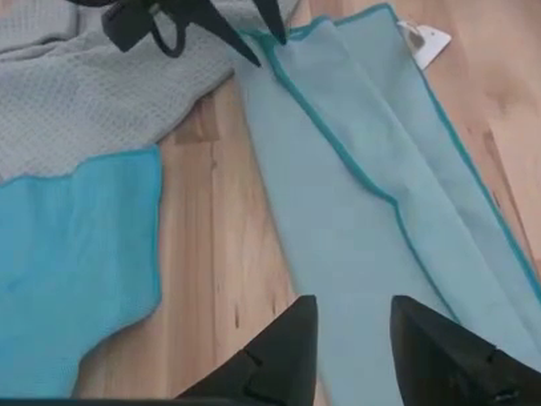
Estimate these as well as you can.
[request] Pushing the pale blue microfiber towel near (392,226) from its right side in the image, would it travel toward the middle or the edge of the photo?
[reply] the middle
[request] The white tag near (427,40) gets reached by a sideways scan starting at the image centre if the scan goes which way, left or right?
[reply] right
[request] Should someone behind the camera, looking the same way, grab the pale blue microfiber towel near (392,226) with their left or right hand to avoid reaching across their body?
[reply] right
[request] Suppose a hand presses on the camera-view left side of the white tag near (427,40) and shoves it sideways; will the white tag near (427,40) go toward the gripper or away from the gripper?
[reply] away from the gripper
